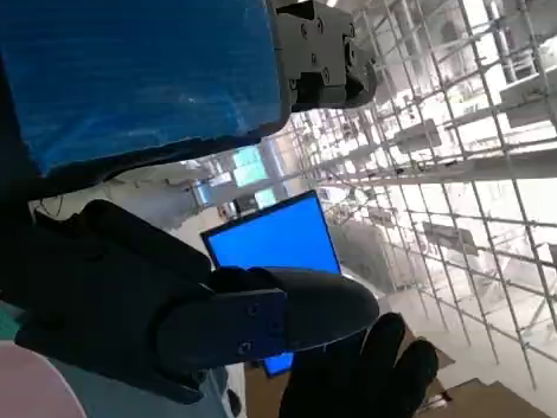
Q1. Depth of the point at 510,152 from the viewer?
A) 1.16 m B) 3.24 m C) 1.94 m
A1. B)

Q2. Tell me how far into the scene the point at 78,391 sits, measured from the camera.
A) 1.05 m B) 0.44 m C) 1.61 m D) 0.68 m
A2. A)

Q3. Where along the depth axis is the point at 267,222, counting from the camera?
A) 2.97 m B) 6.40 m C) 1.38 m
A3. C)

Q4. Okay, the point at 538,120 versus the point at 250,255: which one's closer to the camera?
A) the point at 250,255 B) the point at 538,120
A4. A)

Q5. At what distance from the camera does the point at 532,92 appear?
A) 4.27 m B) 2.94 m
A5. B)

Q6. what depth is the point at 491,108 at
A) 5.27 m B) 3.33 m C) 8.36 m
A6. B)

